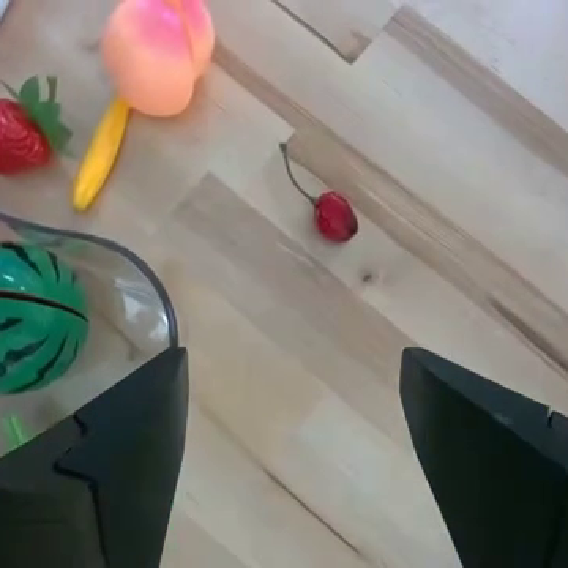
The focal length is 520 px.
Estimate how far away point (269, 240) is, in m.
0.254
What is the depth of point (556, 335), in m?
0.251
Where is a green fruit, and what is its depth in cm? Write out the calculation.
Position in the image: (7, 330)
Edges: (9, 243), (9, 393)
Apparent size = 393 - 243 = 150 px
Physical size ≈ 5.9 cm
Depth = focal length * physical size / apparent size = 520 * 5.9 / 150 = 20.5 cm
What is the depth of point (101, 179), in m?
0.249
